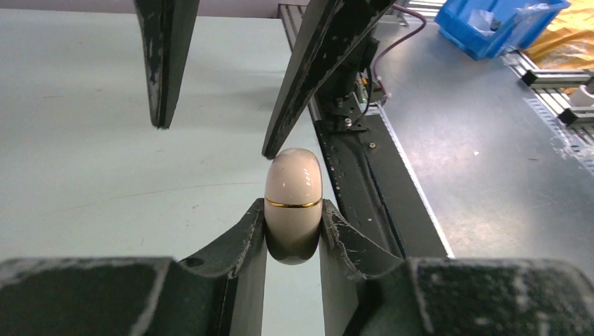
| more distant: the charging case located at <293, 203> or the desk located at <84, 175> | desk |
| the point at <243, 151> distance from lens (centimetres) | 44.0 |
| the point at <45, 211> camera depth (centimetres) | 34.6 |
